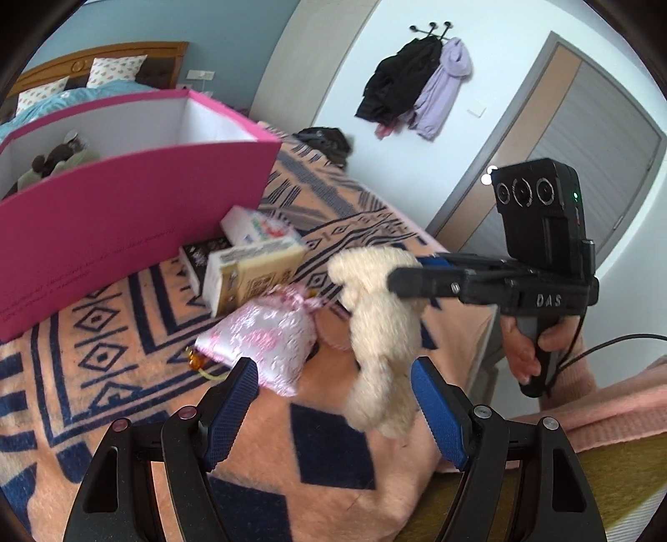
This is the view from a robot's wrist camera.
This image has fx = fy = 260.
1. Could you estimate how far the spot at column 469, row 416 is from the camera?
6.9cm
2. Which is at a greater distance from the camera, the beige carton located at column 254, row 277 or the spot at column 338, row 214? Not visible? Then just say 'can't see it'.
the spot at column 338, row 214
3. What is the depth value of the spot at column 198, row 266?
18.0cm
